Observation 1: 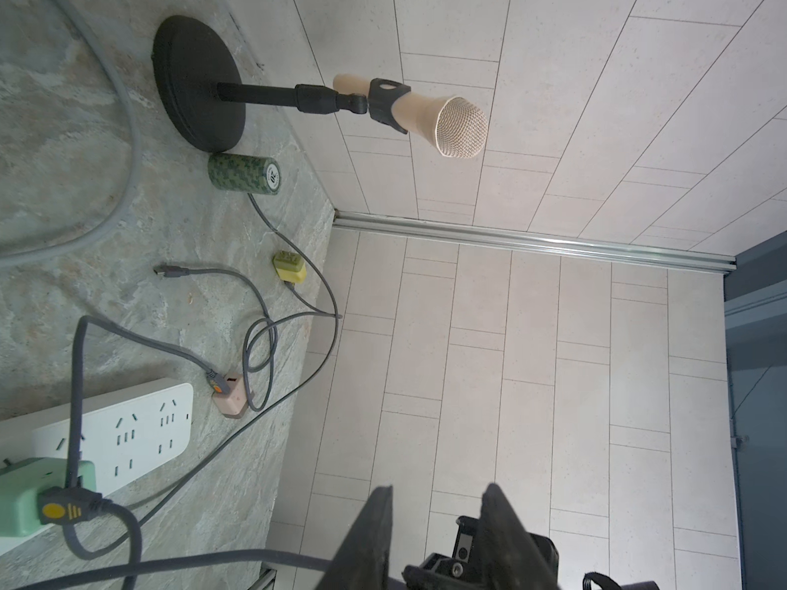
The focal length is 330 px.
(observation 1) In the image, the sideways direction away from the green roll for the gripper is right.
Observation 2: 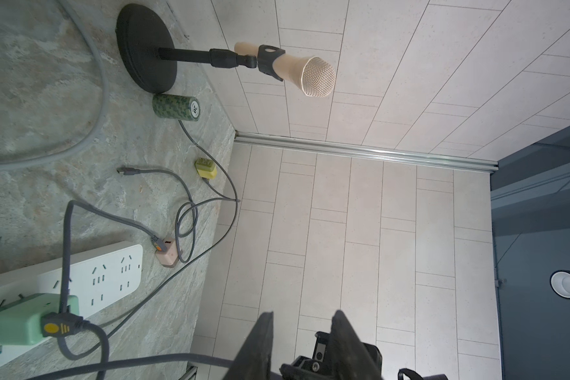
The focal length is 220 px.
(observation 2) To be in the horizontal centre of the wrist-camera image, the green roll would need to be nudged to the right.
